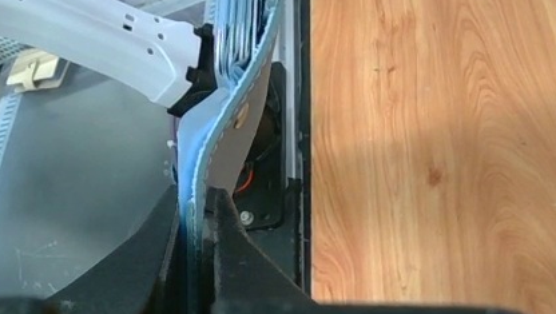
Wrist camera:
In camera coordinates, pixel column 60, row 151 has a depth of 76 centimetres.
The distance from the camera to pixel column 480, row 293 exceeds that to pixel column 103, row 306 by 38 centimetres.
Seen from the camera, pixel column 186, row 223 lies at a depth of 12 centimetres.
